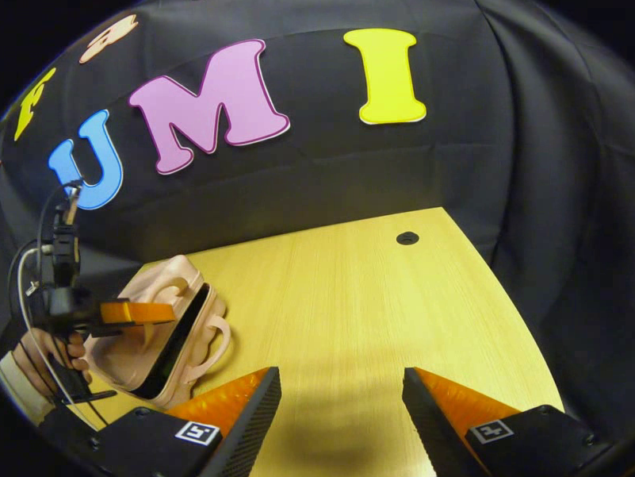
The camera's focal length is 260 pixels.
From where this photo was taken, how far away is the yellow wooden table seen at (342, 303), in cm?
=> 46.7 cm from the camera.
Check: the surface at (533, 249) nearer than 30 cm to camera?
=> No
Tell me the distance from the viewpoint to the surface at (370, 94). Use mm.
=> 478 mm from the camera.
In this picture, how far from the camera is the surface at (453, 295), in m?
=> Approximately 0.405 m.
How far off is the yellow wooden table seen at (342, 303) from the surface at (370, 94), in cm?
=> I get 51.6 cm.
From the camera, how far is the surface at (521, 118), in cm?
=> Around 44.7 cm.
